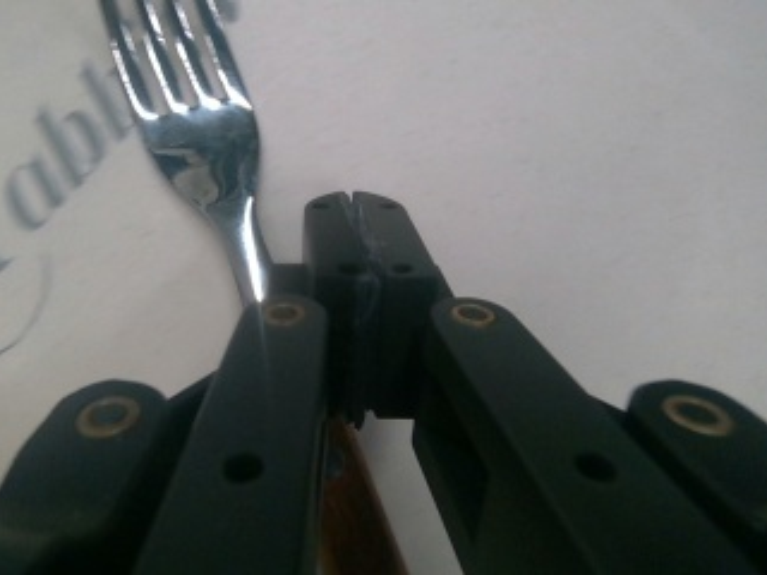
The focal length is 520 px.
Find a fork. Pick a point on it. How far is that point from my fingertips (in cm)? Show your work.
Where the fingertips would meet: pixel (337, 265), depth ≈ 10.8 cm
Fork: pixel (188, 99), depth ≈ 11.0 cm
Forward = object depth - fingertip depth = 11.0 - 10.8 = 0.2 cm
Right of the fingertips ≈ -3.1 cm
Down from the fingertips ≈ -3.5 cm
Distance = √(forward² + right² + down²) = √(0.2² + (-3.1)² + (-3.5)²) = 4.7 cm
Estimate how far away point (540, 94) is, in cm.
12.1
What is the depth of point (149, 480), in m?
0.057
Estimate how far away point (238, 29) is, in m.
0.113
